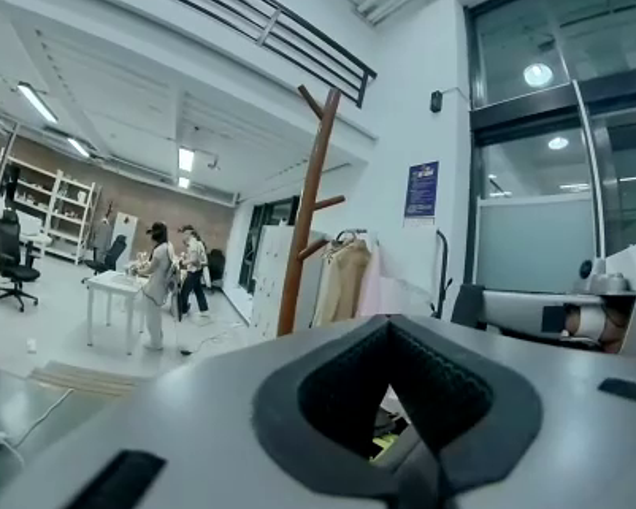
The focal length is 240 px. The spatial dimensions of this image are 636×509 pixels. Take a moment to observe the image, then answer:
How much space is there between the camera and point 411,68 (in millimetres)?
1985

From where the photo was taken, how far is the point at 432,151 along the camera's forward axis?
5.599 ft

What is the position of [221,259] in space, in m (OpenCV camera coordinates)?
(-2.494, 0.170, 6.368)

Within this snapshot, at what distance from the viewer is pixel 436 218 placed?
1627mm

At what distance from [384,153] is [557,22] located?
2.367m

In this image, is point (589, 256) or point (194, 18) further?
point (194, 18)

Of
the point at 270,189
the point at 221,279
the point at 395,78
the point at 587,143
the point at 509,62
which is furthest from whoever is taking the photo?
the point at 221,279

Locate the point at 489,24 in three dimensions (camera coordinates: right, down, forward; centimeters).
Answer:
(187.7, -269.3, 149.6)

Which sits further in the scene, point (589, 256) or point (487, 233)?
point (487, 233)

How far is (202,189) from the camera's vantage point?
577.2cm

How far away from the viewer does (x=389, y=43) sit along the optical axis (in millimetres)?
2370

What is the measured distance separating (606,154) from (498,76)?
138.2cm

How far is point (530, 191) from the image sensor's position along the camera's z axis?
1319 millimetres

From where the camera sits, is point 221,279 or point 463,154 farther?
point 221,279

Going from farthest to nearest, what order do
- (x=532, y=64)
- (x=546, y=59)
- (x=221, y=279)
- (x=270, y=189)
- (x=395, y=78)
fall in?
(x=221, y=279), (x=270, y=189), (x=395, y=78), (x=532, y=64), (x=546, y=59)

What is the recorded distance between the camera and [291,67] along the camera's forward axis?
183.3 centimetres

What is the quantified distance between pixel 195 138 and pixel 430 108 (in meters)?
3.316

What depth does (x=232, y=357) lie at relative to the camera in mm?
86

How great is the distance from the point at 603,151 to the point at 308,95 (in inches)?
76.88

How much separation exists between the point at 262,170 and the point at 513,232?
4.116m

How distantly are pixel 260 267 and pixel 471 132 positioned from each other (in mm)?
2922

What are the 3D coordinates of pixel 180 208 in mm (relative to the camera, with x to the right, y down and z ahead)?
(-3379, -974, 5687)

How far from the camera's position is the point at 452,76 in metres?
1.540
